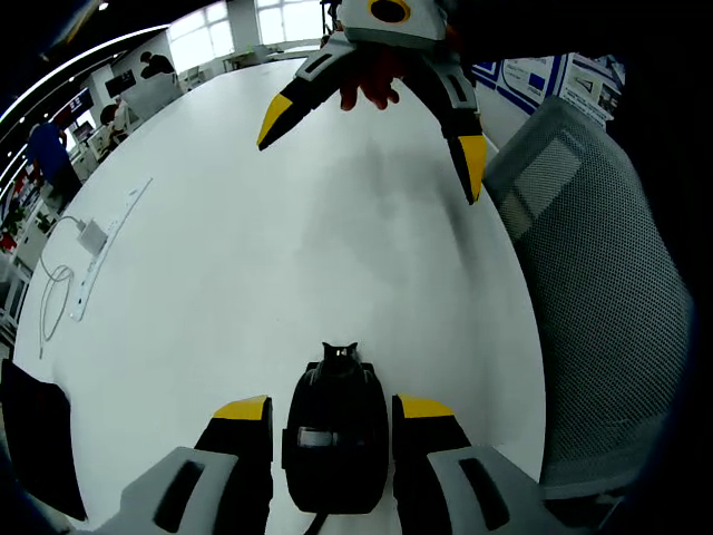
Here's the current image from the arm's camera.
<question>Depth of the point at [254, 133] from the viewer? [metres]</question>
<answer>0.358 m</answer>
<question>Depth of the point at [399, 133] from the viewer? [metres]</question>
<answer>0.349 m</answer>
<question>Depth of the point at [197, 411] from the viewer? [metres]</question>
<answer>0.148 m</answer>
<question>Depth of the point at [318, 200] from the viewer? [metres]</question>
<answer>0.256 m</answer>
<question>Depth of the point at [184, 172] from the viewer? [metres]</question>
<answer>0.310 m</answer>
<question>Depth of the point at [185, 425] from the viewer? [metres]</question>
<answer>0.141 m</answer>
